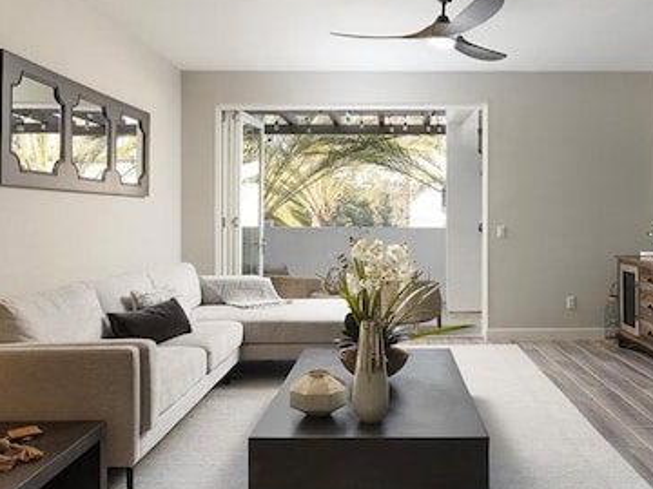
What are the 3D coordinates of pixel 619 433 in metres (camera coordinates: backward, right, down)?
(-3.09, 1.58, 1.02)

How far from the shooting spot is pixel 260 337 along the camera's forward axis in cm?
444

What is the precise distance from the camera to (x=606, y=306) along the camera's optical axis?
5.54 meters

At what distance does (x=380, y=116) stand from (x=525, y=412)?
5.36 metres

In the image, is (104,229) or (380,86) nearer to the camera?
(104,229)

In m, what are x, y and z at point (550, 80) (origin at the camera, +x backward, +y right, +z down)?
(-5.66, 2.20, -1.61)

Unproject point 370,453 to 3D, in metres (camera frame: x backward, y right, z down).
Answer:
(-2.35, 0.18, 0.81)

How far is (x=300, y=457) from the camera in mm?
2381

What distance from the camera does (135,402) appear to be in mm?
2551

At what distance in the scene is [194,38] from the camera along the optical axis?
4965 millimetres

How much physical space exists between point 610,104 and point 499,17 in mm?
2145

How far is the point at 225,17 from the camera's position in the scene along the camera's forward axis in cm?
438

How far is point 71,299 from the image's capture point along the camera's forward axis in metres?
3.42

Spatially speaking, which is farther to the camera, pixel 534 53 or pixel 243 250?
pixel 243 250

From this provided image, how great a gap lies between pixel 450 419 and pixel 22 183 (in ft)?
8.52

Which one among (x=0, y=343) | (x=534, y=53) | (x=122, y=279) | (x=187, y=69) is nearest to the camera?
(x=0, y=343)

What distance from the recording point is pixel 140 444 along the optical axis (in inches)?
104

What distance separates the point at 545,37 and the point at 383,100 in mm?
1716

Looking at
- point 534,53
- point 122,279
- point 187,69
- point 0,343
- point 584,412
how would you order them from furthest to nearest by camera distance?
point 187,69
point 534,53
point 122,279
point 584,412
point 0,343

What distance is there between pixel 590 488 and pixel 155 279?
10.6 feet

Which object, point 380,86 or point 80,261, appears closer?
point 80,261

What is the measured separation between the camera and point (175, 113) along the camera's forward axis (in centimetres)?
593

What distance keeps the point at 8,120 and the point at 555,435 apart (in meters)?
3.32
